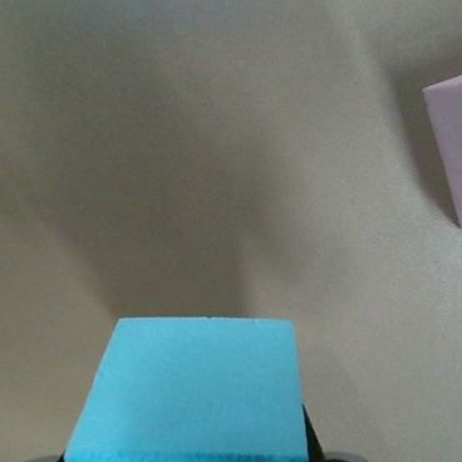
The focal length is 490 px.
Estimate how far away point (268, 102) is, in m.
0.200
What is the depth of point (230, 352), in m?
0.145
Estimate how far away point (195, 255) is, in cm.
22.6
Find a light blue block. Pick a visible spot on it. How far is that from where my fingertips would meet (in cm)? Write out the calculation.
Where the fingertips would meet: pixel (200, 425), depth ≈ 16.4 cm
Light blue block: pixel (186, 453), depth ≈ 11.0 cm
Ahead = object depth - fingertip depth = 11.0 - 16.4 = -5.4 cm
Right of the fingertips ≈ 0.0 cm
Down from the fingertips ≈ -1.3 cm
Distance = √(ahead² + right² + down²) = √((-5.4)² + 0.0² + (-1.3)²) = 5.6 cm
